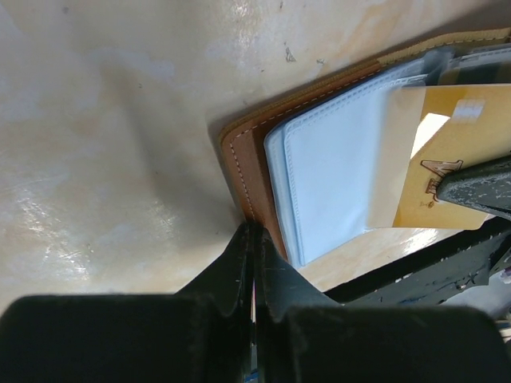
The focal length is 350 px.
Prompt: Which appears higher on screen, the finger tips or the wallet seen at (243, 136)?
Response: The wallet seen at (243, 136).

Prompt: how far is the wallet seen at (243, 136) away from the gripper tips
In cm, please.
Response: Approx. 5.5 cm.

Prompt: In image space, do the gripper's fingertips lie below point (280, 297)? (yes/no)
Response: No.

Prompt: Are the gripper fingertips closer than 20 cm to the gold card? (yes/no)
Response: Yes.

